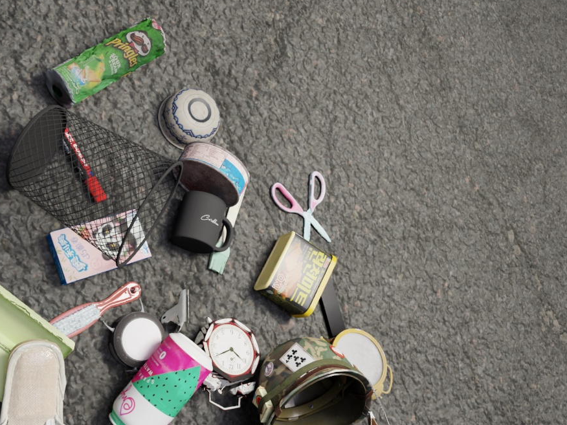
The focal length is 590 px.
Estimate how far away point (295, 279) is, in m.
1.072
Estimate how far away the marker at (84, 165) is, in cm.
99.6
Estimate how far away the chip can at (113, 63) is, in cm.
103.1
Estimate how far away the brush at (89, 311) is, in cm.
95.6
